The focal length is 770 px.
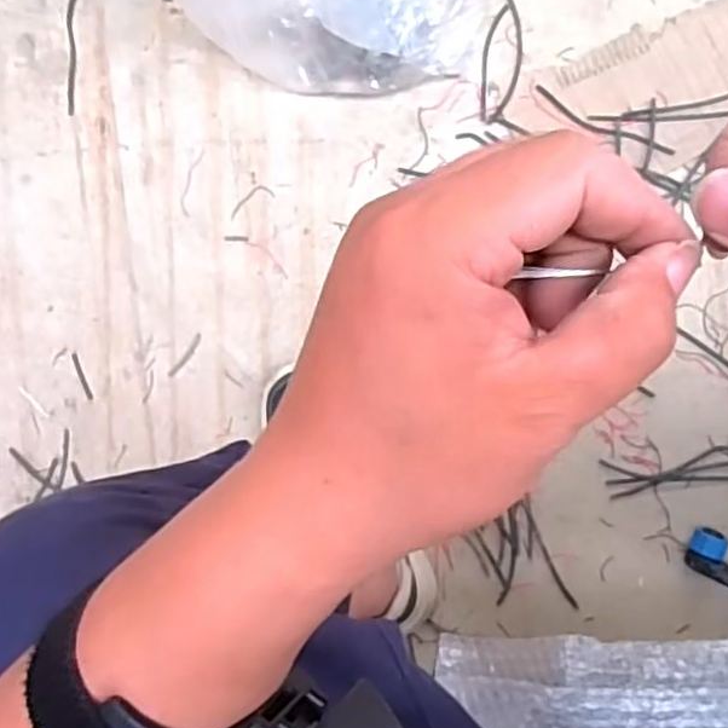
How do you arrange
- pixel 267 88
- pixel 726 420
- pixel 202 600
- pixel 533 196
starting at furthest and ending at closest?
pixel 267 88 > pixel 726 420 > pixel 202 600 > pixel 533 196

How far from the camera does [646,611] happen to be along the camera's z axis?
0.698m

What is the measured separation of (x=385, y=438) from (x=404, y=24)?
584 millimetres

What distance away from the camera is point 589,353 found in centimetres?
16.7

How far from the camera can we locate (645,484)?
70.6 cm

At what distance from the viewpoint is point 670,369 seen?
697 millimetres

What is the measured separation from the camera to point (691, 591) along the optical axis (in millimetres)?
695

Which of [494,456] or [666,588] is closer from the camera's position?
[494,456]

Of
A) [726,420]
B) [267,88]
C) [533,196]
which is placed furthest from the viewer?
[267,88]

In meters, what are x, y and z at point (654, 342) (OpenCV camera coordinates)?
(0.065, -0.004, 0.168)

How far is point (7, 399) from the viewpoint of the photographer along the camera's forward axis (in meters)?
0.861

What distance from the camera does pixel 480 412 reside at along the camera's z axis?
167 mm

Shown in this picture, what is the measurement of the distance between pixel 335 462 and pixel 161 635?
0.064m

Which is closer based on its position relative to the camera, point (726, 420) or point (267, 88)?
point (726, 420)

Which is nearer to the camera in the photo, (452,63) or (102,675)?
(102,675)

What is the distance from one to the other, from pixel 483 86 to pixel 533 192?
64.1cm

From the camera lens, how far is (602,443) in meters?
0.718

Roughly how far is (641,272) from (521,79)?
63.9cm

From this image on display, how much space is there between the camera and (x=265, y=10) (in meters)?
0.711

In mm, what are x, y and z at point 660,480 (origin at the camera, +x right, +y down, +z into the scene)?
(282, 111, 703)

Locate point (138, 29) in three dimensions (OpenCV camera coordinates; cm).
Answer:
(-23.2, -34.8, 84.8)

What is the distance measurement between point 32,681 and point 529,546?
57.8 cm

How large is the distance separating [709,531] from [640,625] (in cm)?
11.2
